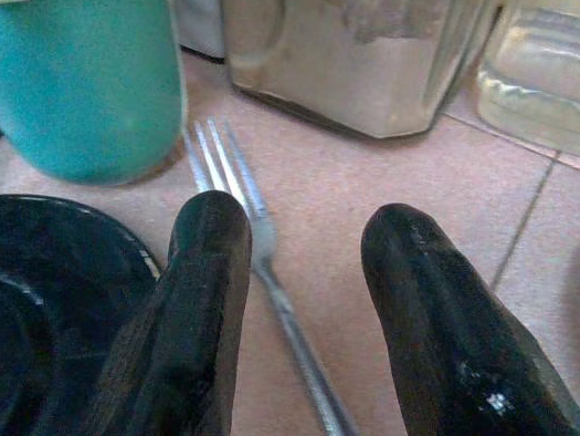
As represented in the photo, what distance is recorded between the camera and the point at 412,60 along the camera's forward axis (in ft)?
0.543

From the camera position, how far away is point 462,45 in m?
0.170

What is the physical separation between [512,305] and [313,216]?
0.264 feet

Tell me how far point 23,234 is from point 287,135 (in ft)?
0.394

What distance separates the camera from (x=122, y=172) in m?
0.178

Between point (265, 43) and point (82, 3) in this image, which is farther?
point (265, 43)

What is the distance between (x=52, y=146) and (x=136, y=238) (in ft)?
0.153

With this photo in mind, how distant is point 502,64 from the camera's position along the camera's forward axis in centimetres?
19.5

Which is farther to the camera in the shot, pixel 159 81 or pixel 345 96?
pixel 345 96

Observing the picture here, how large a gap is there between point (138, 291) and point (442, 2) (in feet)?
0.464

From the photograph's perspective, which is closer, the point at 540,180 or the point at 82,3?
the point at 82,3

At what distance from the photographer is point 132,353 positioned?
0.059 meters

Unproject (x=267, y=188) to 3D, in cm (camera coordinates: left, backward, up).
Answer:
(1.0, -19.5, 1.3)

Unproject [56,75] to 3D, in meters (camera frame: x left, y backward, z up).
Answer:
(0.074, -0.137, 0.045)

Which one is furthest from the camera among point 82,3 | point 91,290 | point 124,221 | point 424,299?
point 124,221

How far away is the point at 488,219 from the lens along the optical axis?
0.599 feet

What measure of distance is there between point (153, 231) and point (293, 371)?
7.9 centimetres

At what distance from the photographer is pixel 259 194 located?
19.3 cm

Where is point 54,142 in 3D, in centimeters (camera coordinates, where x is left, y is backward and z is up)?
(8.7, -16.0, 2.8)

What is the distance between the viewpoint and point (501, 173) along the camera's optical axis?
19.9 cm

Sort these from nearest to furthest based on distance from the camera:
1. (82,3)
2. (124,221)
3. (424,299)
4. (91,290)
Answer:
(424,299), (82,3), (91,290), (124,221)

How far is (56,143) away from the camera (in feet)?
0.527

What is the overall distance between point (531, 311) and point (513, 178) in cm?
6.6
